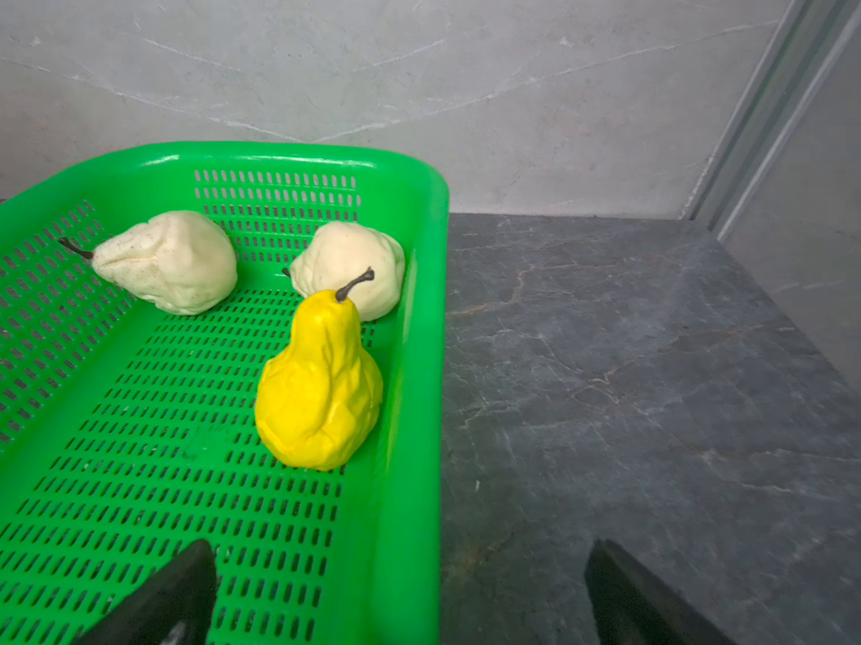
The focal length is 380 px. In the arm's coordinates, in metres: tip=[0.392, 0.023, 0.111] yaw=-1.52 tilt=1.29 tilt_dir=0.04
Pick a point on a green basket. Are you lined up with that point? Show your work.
Green basket: pixel (77, 453)
Spot straight below the gripper: (414, 556)
Gap right in the image ≈ -0.192 m
Gap up in the image ≈ 0.083 m
Image right, in the arm's axes = (cos(yaw), sin(yaw)) = (cos(-1.52), sin(-1.52)) = (0.051, -0.999)
Image up, in the arm's axes = (-sin(yaw), cos(yaw)) = (0.999, 0.051)
Move = gap right * image right + gap up * image up = -0.192 * (0.051, -0.999) + 0.083 * (0.999, 0.051) = (0.073, 0.196) m
Goal = tip + move = (0.392, 0.023) + (0.073, 0.196) = (0.465, 0.219) m
Length of the move = sqrt(0.073^2 + 0.196^2) = 0.209 m
Lined up (within 0.02 m)? 0.209 >= 0.02, so no
